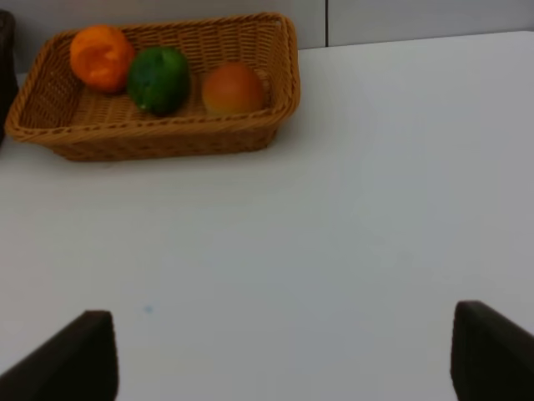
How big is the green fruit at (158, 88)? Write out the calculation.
Real size ≈ 7.3 cm
Opposite edges: (158, 47), (158, 114)
Apparent size = 114 - 47 = 67 px
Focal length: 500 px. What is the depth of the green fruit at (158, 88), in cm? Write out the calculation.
Depth = focal length · real size / apparent size = 500 · 7.3 / 67 = 54.5 cm
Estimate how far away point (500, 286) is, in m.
0.404
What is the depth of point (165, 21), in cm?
61.1
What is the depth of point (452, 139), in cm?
51.5
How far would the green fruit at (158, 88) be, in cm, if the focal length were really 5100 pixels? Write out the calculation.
Depth = focal length · real size / apparent size = 5100 · 7.3 / 67 = 555.7 cm
